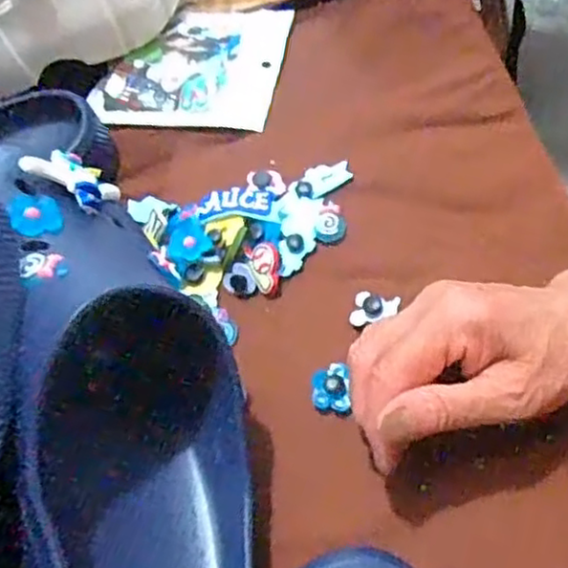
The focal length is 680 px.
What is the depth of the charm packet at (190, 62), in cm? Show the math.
Endpoints: (89, 93), (272, 101)
Real size ≈ 13.5 cm
Size in the image = √((272 − 89)² + (101 − 93)²) = 183 px
Distance = focal length × real size / size in the image = 680 × 13.5 / 183 = 50.2 cm
